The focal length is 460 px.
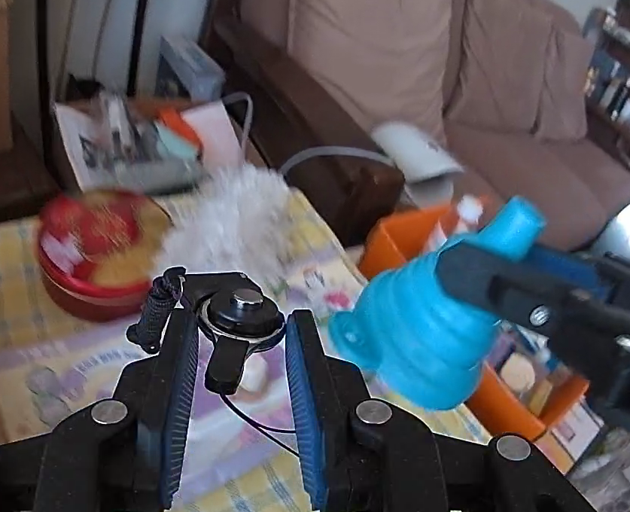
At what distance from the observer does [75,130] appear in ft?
2.155

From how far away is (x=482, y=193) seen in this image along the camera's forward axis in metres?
1.147

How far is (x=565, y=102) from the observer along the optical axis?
1.689 m

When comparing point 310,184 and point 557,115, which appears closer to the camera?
point 310,184

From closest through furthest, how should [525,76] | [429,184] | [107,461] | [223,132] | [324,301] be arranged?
[107,461] < [324,301] < [223,132] < [429,184] < [525,76]

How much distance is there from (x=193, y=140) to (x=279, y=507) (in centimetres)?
68.0

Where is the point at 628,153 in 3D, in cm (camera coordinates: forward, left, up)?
(189.9, -161.4, 44.5)

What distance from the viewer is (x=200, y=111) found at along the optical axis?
852 mm

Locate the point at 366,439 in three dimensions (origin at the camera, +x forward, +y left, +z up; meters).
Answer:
(0.080, -0.010, -0.033)

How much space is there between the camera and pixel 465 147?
4.266 feet

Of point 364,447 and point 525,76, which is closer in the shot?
point 364,447

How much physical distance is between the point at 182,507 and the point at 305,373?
0.223 meters

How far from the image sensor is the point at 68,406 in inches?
10.44

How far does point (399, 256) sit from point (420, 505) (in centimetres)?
44.6

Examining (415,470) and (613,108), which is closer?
(415,470)

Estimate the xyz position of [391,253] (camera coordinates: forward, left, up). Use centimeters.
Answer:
(51.2, -8.5, 0.2)

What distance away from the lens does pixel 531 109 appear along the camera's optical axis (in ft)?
5.135

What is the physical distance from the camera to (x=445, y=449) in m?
0.080

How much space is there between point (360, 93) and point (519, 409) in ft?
2.602

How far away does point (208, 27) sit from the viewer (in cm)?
102.2

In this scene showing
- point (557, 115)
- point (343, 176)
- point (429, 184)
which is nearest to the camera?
point (343, 176)

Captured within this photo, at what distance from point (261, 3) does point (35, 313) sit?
3.008ft

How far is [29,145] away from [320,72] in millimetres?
607
